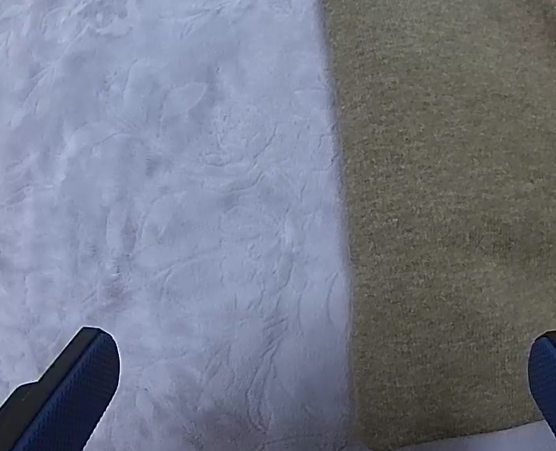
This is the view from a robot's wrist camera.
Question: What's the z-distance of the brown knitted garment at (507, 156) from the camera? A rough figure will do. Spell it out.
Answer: Twenty-one centimetres.

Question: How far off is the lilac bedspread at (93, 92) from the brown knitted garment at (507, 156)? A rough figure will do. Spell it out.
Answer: Twenty-five centimetres.

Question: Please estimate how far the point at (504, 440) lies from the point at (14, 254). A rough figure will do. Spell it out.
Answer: Thirty-two centimetres.

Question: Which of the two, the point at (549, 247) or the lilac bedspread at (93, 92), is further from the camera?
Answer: The lilac bedspread at (93, 92).

